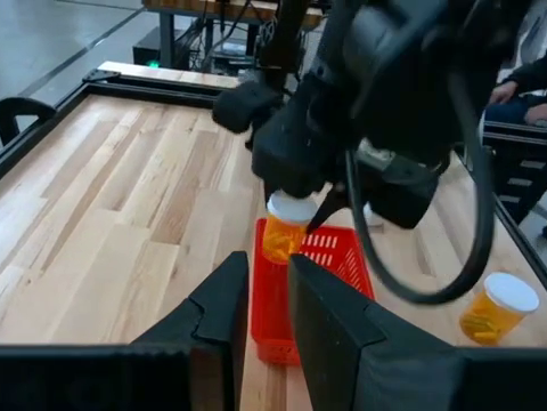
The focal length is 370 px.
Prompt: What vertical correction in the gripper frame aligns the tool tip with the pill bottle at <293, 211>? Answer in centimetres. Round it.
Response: down by 6cm

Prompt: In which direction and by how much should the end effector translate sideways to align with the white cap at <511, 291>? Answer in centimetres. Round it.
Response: right by 25cm

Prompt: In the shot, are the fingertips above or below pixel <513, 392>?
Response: above

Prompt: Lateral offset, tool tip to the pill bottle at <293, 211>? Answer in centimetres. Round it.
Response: right by 4cm

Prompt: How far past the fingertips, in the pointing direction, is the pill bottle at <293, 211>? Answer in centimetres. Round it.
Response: 22cm

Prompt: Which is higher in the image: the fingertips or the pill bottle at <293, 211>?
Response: the pill bottle at <293, 211>

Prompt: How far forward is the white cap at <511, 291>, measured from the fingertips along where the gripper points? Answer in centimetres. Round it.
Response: 21cm

